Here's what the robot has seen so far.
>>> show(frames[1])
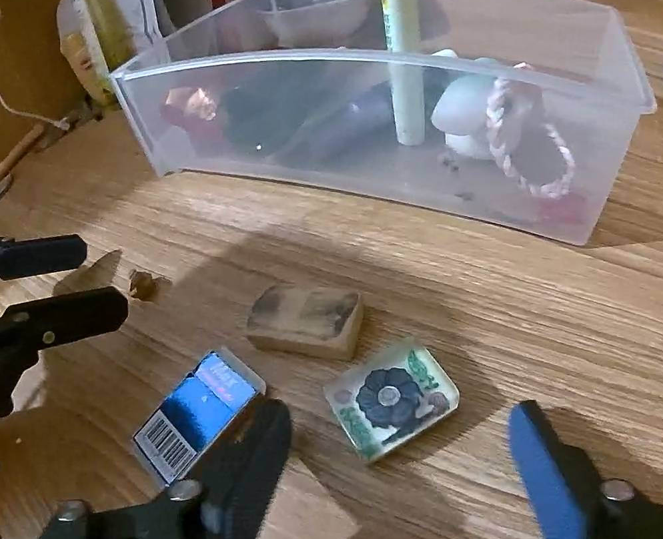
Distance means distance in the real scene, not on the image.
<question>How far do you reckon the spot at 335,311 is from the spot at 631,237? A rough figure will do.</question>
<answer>0.14m.</answer>
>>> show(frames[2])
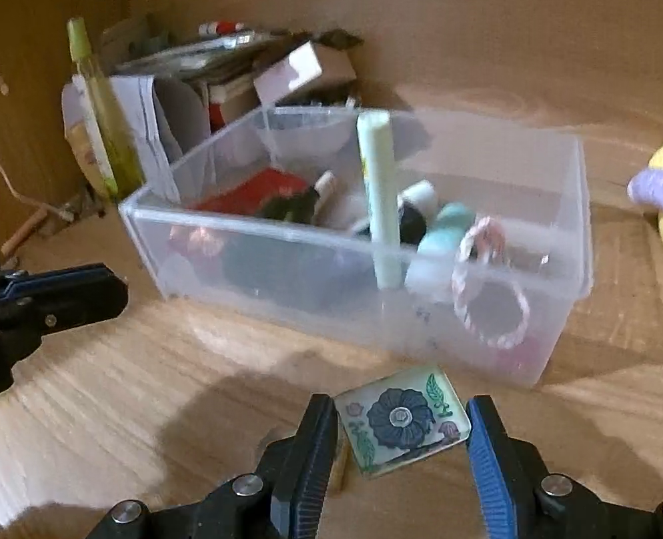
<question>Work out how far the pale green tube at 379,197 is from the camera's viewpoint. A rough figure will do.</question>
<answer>0.21m.</answer>
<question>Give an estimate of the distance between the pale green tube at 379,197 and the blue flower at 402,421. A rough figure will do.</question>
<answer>0.12m.</answer>
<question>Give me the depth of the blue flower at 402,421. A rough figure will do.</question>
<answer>0.11m.</answer>
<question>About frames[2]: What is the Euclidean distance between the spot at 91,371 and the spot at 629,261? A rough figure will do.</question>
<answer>0.39m.</answer>
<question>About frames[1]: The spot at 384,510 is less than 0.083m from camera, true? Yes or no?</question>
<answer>No.</answer>
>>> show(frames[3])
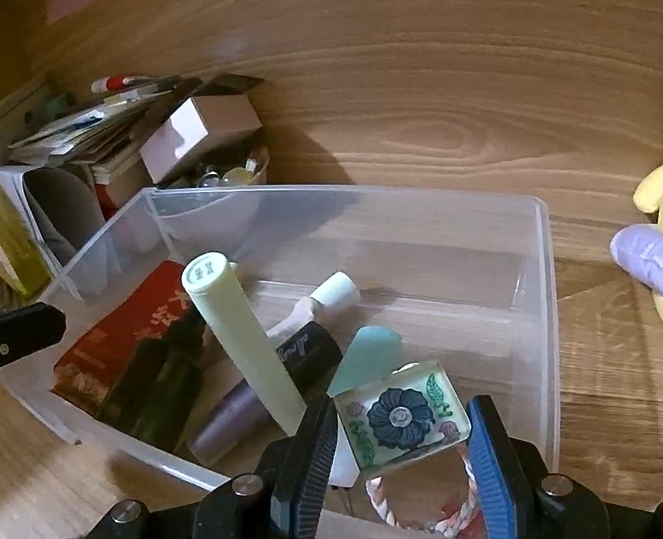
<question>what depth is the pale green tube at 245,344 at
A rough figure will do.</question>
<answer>0.14m.</answer>
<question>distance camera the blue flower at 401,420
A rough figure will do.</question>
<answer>0.11m.</answer>
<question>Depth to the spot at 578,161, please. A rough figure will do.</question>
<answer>0.25m.</answer>
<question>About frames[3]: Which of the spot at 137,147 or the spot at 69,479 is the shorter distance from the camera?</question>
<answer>The spot at 69,479.</answer>
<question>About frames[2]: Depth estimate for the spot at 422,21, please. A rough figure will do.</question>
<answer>0.33m.</answer>
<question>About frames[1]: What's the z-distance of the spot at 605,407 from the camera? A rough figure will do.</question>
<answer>0.11m.</answer>
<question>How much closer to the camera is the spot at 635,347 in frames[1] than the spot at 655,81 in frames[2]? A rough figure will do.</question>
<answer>0.13m.</answer>
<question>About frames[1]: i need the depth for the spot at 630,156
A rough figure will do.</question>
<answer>0.19m.</answer>
